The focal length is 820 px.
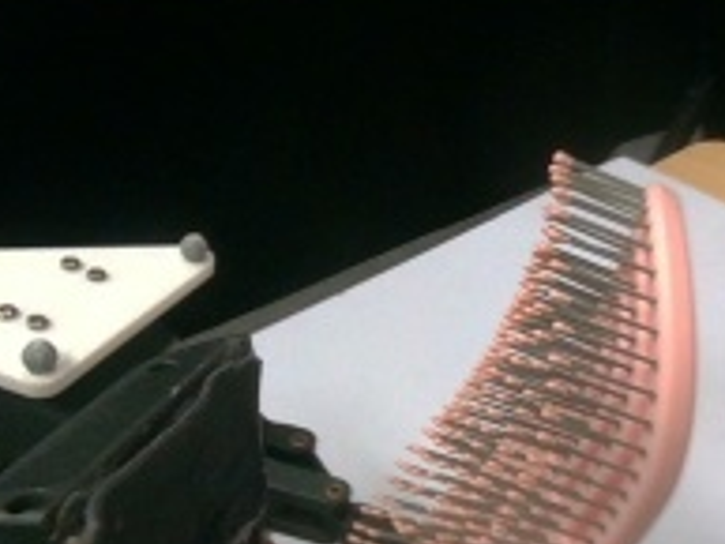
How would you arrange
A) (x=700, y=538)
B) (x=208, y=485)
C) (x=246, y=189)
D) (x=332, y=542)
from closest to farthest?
(x=208, y=485) → (x=332, y=542) → (x=700, y=538) → (x=246, y=189)

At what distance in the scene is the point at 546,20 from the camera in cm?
140.5

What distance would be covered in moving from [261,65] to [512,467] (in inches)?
44.64

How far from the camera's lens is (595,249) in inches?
5.66

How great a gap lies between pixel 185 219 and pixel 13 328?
3.636 feet

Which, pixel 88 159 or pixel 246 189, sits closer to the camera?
pixel 88 159

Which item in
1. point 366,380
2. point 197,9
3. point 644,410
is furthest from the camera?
point 197,9

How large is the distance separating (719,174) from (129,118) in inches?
32.29

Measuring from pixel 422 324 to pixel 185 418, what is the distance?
432 mm

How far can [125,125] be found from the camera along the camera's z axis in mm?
1181

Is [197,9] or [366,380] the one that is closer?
[366,380]

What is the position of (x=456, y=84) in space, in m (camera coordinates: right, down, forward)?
(0.161, -0.312, 1.383)

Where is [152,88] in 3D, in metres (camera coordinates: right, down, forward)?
(-0.267, -0.240, 1.174)

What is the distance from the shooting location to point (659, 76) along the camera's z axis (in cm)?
155.8

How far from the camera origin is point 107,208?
4.002 feet

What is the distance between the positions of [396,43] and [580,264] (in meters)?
1.213

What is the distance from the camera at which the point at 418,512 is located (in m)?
0.189

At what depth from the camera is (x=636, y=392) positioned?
13.0cm

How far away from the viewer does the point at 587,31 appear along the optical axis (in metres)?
1.447

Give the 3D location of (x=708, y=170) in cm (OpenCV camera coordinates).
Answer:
(27.1, -8.2, 61.2)

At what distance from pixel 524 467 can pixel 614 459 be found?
27mm

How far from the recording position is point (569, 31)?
143.3cm

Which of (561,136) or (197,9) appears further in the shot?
(561,136)
